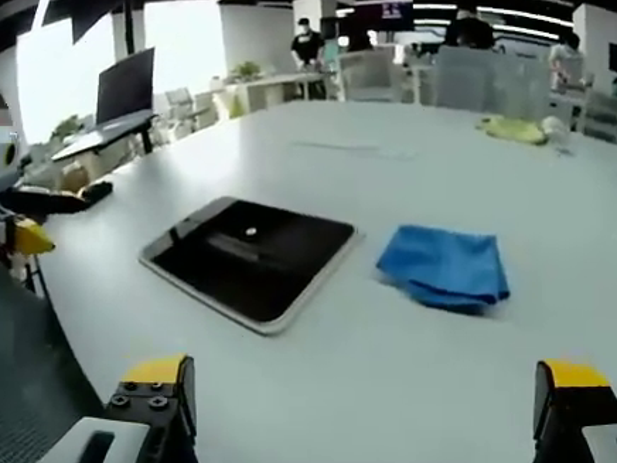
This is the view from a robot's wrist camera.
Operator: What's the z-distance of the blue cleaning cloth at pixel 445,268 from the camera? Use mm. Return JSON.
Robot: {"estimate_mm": 245}
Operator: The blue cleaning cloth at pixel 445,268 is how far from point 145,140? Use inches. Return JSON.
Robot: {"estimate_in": 44}
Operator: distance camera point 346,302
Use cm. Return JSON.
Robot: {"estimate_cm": 24}
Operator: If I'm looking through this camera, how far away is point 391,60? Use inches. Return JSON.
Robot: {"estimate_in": 76}
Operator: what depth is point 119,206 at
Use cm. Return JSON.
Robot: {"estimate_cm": 50}
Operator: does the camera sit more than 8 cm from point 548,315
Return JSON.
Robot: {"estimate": true}
